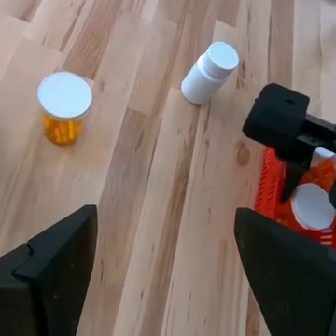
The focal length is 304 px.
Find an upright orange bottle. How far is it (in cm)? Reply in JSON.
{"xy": [64, 105], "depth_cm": 25.2}
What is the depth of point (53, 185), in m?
0.293
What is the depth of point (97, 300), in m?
0.271
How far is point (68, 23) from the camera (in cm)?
36.0
